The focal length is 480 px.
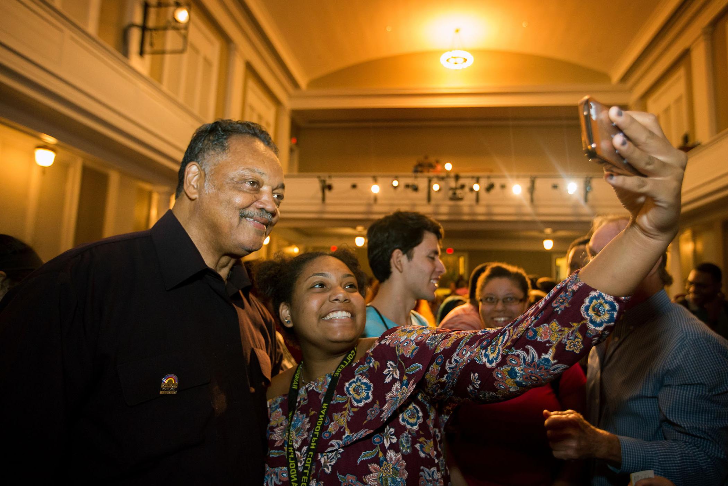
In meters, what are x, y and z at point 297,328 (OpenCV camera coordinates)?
(-0.24, 0.31, 1.72)

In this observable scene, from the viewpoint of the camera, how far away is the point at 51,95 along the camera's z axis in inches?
191

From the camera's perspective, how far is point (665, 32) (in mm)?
10211

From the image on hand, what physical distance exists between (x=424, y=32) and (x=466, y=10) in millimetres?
1389

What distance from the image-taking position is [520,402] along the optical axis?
2037 millimetres

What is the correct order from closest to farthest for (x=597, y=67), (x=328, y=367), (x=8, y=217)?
(x=328, y=367)
(x=8, y=217)
(x=597, y=67)

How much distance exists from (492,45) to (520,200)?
524cm

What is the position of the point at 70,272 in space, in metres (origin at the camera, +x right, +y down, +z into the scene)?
(-0.66, 0.07, 1.08)

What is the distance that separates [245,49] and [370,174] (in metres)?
3.79

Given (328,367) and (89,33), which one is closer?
(328,367)

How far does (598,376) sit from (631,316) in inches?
13.5

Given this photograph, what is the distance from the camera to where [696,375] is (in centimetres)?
148

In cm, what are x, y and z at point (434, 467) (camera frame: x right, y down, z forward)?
(20, 64, 137)

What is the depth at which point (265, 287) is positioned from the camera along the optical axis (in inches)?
74.7

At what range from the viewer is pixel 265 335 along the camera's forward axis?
1.69m

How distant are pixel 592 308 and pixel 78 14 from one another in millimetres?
6421

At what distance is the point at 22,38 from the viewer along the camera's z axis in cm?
433

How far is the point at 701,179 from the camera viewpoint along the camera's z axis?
26.9 ft

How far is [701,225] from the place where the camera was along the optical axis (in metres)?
9.52

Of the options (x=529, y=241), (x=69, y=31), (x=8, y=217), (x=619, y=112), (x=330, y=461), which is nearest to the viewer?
(x=619, y=112)

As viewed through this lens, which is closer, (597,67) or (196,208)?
(196,208)

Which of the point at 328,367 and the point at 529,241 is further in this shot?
the point at 529,241

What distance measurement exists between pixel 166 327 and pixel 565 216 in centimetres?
1018
